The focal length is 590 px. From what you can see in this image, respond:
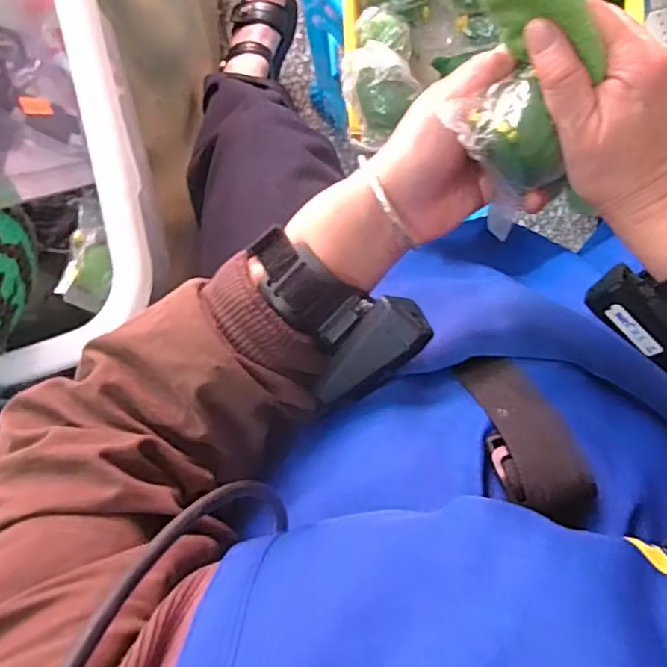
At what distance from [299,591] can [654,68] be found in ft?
0.863

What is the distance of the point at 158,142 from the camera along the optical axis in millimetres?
692

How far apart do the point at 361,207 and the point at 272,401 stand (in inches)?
4.30

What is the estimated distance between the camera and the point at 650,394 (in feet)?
1.051

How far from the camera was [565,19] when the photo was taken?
243mm

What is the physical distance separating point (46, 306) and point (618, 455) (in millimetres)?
460

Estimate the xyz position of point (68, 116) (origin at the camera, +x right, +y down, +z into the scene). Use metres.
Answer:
(-0.203, -0.171, 0.466)

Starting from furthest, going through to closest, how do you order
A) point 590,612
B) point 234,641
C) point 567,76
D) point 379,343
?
point 379,343 > point 567,76 > point 234,641 > point 590,612

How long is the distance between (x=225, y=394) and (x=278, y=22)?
0.854 m

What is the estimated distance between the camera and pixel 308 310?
0.313 m

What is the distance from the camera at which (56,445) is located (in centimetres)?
28.2

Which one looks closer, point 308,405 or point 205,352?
point 205,352

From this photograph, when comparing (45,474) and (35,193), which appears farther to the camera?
(35,193)

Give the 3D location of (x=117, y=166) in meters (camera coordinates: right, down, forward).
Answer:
(-0.155, -0.125, 0.439)

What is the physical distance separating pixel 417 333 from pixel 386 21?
33.1 cm

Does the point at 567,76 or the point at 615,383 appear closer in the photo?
the point at 567,76

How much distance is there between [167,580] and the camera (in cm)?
24.8

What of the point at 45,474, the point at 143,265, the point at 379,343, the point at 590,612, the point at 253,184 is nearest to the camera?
the point at 590,612

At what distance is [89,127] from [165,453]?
27.6cm

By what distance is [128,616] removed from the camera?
227 millimetres

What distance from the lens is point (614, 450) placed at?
0.275 m

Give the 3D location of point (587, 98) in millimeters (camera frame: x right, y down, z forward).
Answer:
(121, -112, 254)

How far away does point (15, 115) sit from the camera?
1.424ft
